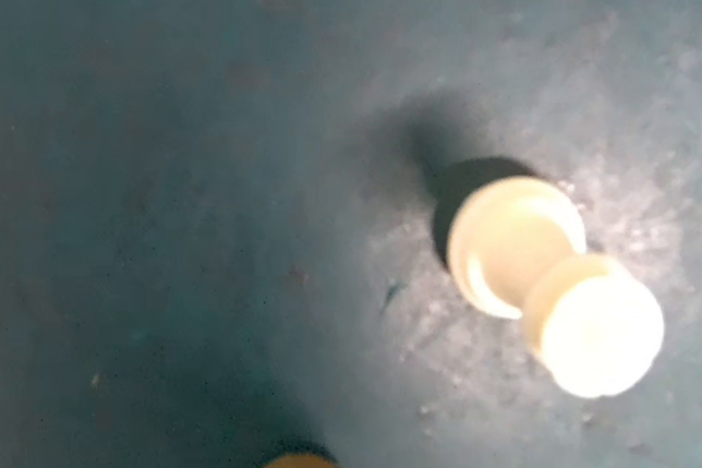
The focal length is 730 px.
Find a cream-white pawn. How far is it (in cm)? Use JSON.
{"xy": [584, 339], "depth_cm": 7.2}
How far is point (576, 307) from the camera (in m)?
0.07
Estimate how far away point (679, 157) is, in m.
0.10
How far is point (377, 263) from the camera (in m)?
0.10
